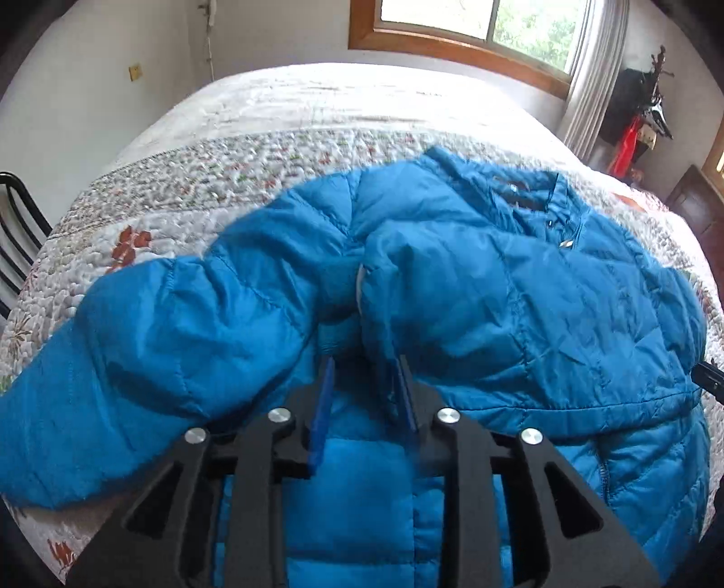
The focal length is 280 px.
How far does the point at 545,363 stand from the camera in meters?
0.123

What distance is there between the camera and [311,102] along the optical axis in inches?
15.64

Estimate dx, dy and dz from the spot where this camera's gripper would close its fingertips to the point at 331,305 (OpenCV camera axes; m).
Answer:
(-0.016, -0.031, 0.009)

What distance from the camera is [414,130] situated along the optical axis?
0.328 m

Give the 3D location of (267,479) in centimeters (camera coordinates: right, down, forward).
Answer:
(-2.2, 4.2, 5.2)

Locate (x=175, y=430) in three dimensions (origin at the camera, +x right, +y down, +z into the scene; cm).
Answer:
(-8.1, 5.7, 9.0)

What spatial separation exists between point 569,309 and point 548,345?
0.036 m

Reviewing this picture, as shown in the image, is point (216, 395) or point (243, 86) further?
point (243, 86)

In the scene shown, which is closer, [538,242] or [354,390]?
[354,390]

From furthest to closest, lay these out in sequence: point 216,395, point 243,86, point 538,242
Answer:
1. point 243,86
2. point 538,242
3. point 216,395

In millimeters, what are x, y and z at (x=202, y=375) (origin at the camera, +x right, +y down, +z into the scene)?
(-69, 33, 101)

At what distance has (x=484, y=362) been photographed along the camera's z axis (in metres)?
0.127

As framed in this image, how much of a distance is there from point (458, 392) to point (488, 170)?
238 millimetres

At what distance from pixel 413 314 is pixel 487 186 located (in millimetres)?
154

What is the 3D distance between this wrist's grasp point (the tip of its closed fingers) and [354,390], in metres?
0.011

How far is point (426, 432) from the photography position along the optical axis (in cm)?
7.3

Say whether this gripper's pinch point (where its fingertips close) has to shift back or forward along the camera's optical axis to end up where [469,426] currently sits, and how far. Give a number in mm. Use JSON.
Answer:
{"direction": "back", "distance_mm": 60}

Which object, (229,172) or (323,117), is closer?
(229,172)

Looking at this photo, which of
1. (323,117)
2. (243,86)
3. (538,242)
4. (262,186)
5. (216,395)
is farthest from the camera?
(243,86)

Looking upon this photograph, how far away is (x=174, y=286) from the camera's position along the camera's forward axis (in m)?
0.134

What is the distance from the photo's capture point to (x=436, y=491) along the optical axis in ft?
0.319

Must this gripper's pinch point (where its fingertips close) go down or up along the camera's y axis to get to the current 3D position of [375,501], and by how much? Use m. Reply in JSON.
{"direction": "down", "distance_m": 0.050}

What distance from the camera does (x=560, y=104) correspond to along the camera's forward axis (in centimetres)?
115.7

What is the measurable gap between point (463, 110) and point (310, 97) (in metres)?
0.294

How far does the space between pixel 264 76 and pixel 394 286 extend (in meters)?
0.838

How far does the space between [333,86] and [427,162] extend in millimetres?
432

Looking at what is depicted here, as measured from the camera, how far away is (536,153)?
347mm
